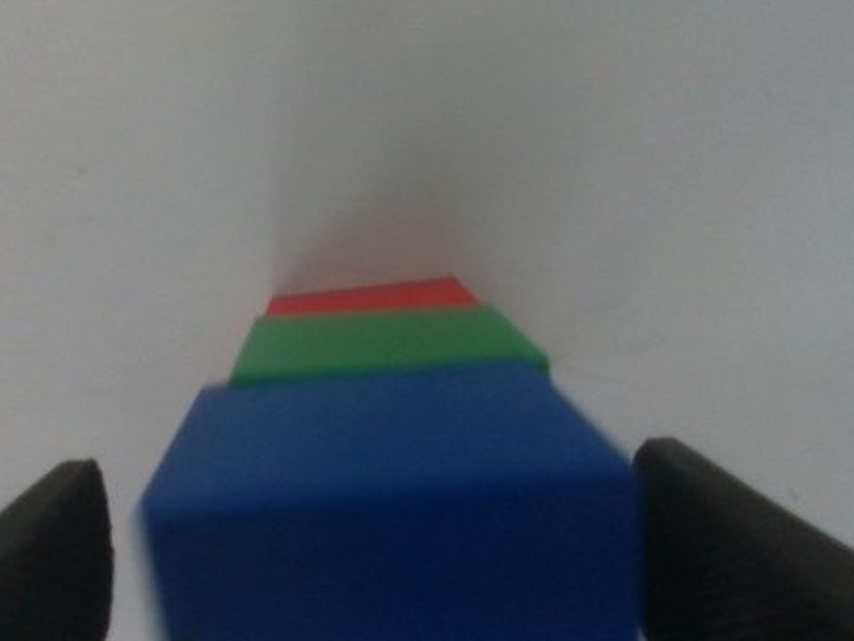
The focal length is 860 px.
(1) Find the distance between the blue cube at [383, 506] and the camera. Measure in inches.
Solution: It's about 4.8 inches away.
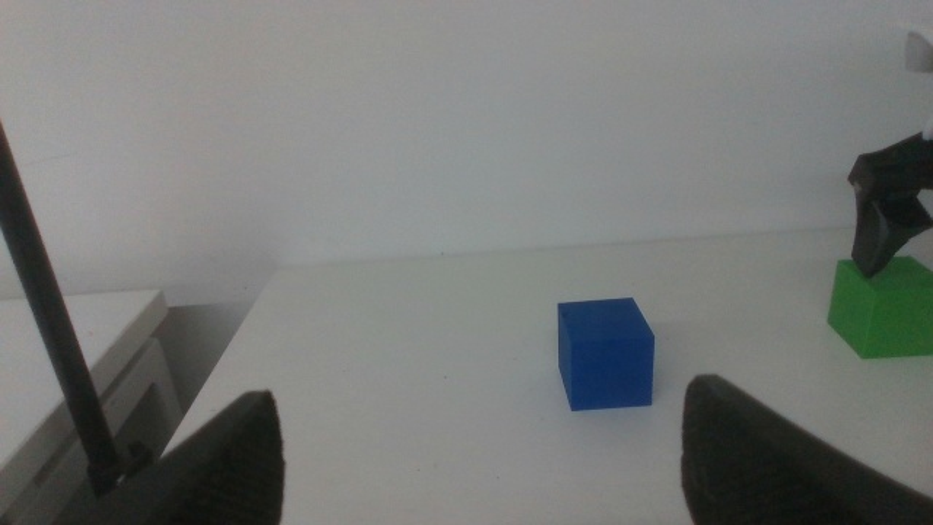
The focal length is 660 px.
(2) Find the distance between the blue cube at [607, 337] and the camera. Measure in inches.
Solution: It's about 15.8 inches away.
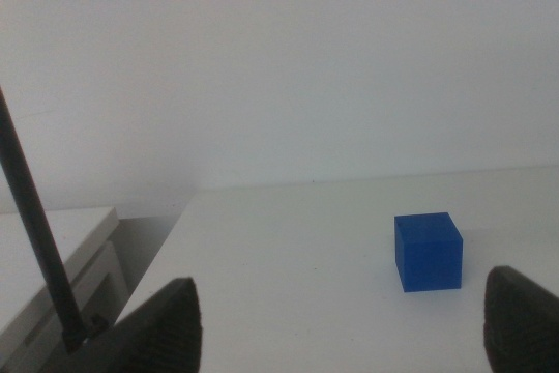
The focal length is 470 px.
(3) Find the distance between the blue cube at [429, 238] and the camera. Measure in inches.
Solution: It's about 16.0 inches away.
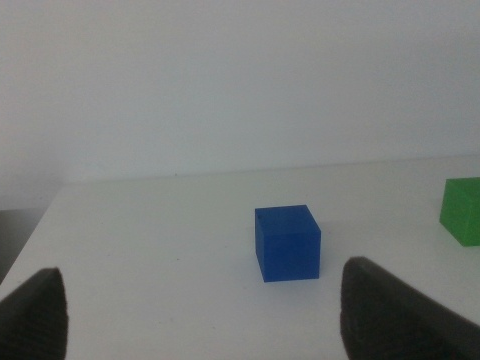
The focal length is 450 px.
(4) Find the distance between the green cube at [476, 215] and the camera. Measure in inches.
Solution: It's about 17.2 inches away.
